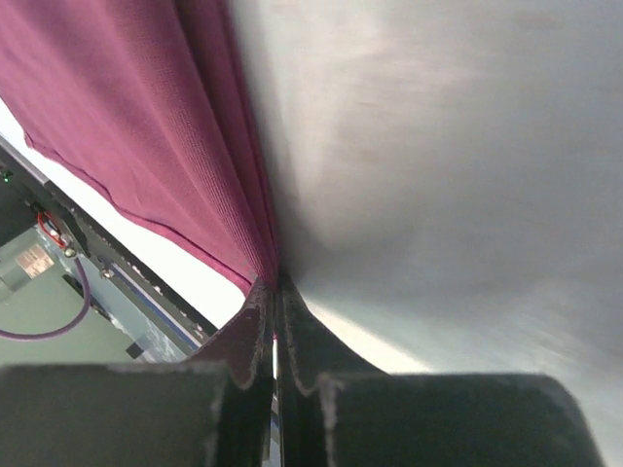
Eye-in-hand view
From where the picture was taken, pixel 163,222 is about 20 cm away.
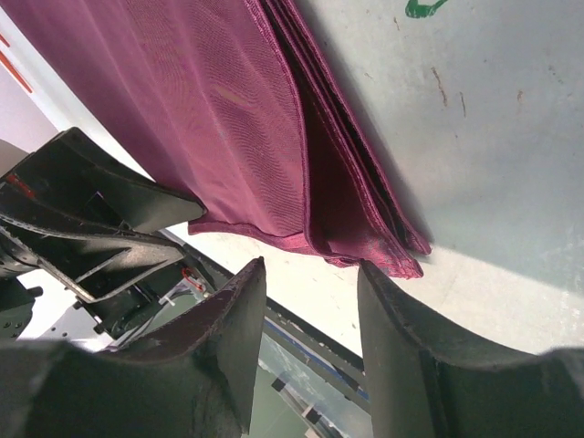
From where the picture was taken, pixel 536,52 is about 7 cm away.
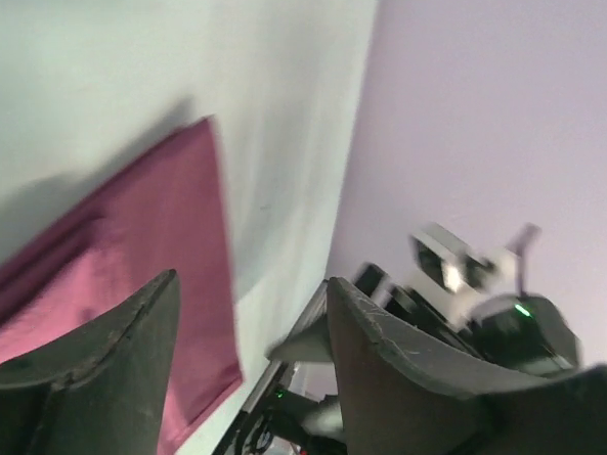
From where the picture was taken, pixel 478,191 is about 74 cm away.
